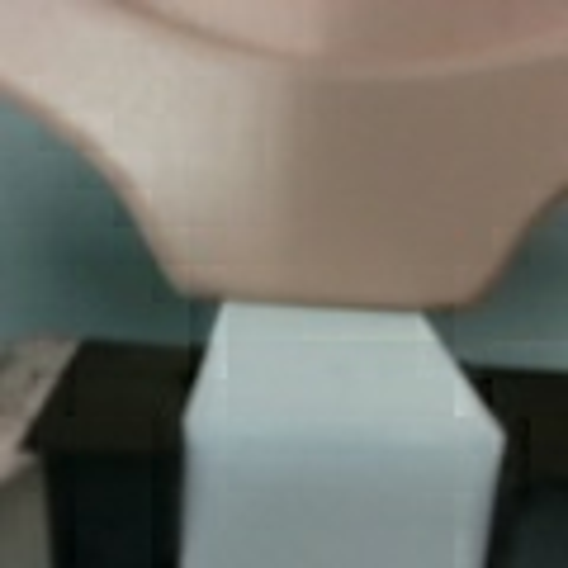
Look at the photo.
Let me know the depth of point [149, 319]. Roughly is fine. Answer: 126 mm from the camera.
What's the depth of point [523, 276] in this frame? Roughly is fine. Answer: I'd say 131 mm.
Quick one: depth of point [461, 347]? Roughly is fine. Answer: Around 134 mm.
From this vantage point, how far off is point [49, 163]? Roughly is fine. Answer: About 118 mm.
distance from point [461, 347] to point [149, 319]? Roughly is fine. Answer: I get 57 mm.
How much is the distance from point [49, 163] to point [523, 276]? Roughly is fine. Answer: roughly 84 mm
Please compute the straight-line distance between point [489, 314] and point [87, 257]. Roughly is fine. Answer: Close to 73 mm.
